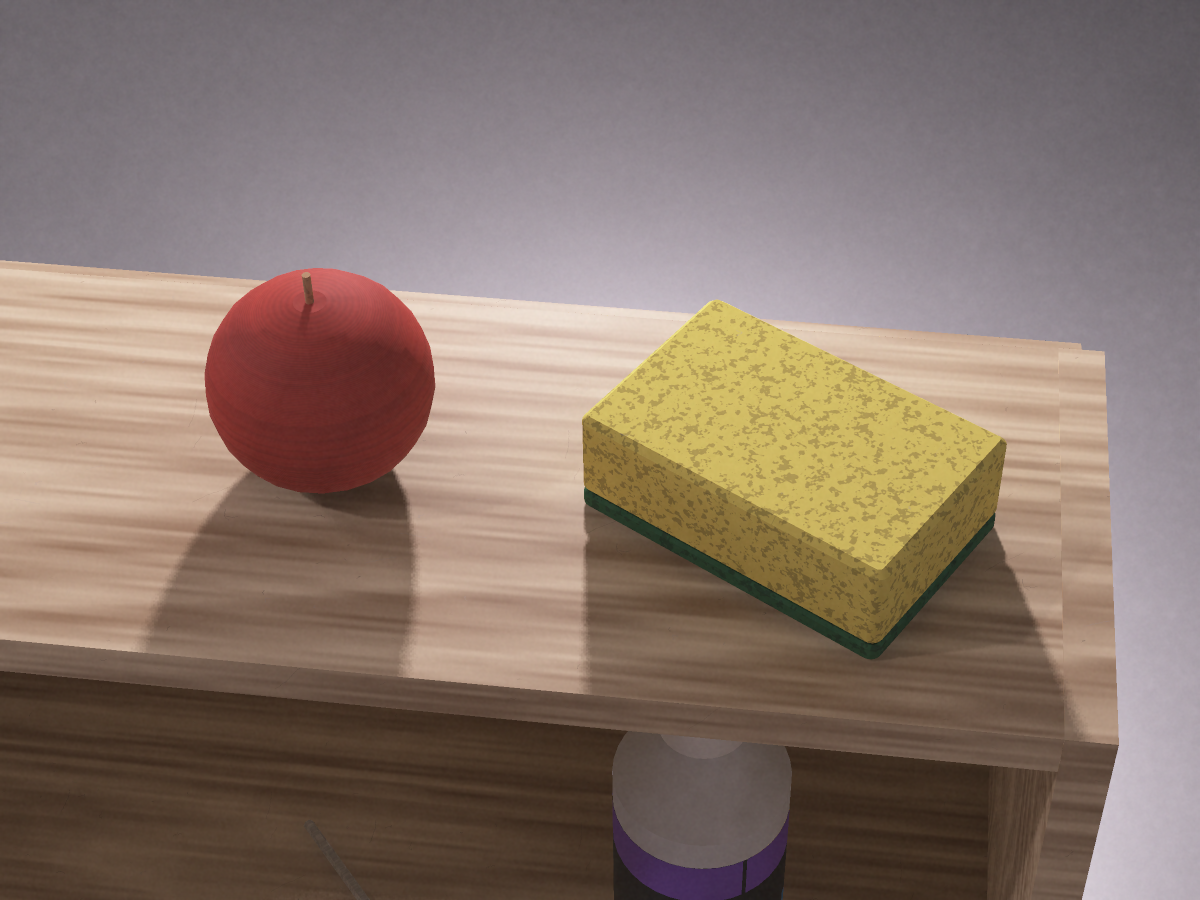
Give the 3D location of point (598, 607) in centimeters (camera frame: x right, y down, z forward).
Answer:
(0.0, 4.5, 65.9)

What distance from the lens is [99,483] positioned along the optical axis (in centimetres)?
69.7

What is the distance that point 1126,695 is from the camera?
1.18 meters

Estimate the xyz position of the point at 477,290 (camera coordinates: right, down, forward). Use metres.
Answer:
(-0.075, -0.098, 1.409)

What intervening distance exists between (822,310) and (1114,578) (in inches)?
10.31

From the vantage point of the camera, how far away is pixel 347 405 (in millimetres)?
652

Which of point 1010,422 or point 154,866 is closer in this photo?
point 1010,422

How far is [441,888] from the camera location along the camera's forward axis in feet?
2.75

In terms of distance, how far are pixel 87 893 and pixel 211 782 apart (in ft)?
0.21

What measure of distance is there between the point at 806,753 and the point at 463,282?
602 millimetres

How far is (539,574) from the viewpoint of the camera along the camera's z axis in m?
0.67

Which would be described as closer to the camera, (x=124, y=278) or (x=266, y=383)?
(x=266, y=383)

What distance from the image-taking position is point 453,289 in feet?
4.62

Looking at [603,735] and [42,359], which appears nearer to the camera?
[42,359]

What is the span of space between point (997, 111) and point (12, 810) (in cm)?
90.2

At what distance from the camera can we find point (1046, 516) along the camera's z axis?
26.87 inches

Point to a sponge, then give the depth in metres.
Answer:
(793,475), 0.645 metres

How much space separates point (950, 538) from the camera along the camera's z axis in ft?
2.13
